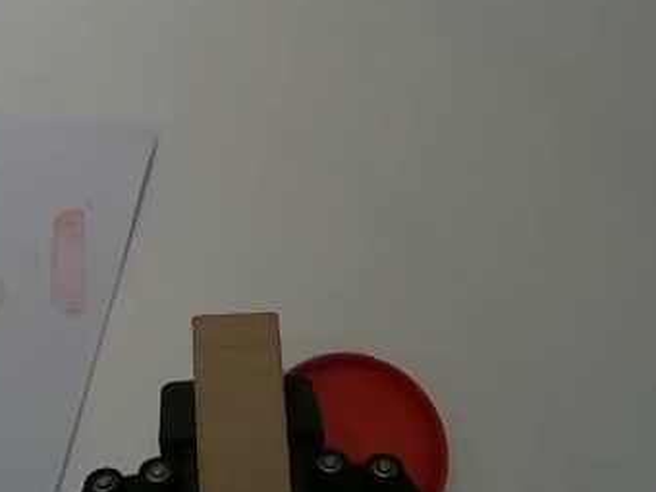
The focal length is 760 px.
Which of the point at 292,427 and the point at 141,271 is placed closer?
the point at 292,427

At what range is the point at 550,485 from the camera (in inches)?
10.91

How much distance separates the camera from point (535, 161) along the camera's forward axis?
320 mm

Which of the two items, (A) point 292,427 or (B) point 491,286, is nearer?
(A) point 292,427

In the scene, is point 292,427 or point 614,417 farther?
point 614,417

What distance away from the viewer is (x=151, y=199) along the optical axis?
1.003 feet

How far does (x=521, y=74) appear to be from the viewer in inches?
13.13

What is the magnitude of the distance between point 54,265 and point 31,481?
0.269 feet

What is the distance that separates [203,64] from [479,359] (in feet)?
0.55

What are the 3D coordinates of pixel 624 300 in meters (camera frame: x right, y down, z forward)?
(0.110, 0.020, 0.302)

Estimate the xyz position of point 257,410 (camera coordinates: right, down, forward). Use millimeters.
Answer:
(-14, 33, 152)

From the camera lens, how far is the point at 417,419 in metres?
0.27

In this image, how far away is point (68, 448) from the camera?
274 mm

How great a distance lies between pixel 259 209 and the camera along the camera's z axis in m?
0.31

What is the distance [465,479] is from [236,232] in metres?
0.12

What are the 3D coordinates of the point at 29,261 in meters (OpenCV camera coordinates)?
(-0.120, 0.006, 0.293)

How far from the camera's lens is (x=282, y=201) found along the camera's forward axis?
308 millimetres

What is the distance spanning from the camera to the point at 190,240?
301 millimetres

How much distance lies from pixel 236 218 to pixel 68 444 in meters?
0.11

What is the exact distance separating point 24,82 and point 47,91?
13mm

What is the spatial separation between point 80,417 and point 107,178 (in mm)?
97
